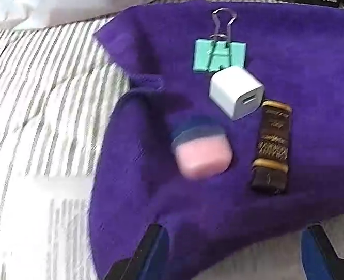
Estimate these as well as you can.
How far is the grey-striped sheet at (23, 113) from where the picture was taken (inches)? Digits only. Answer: 10
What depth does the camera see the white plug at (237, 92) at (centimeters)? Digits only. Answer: 21
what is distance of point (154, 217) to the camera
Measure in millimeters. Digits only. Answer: 146
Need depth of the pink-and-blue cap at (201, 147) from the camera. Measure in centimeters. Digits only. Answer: 19
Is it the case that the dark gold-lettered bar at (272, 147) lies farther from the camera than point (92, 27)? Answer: no
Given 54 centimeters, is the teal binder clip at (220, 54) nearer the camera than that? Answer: yes
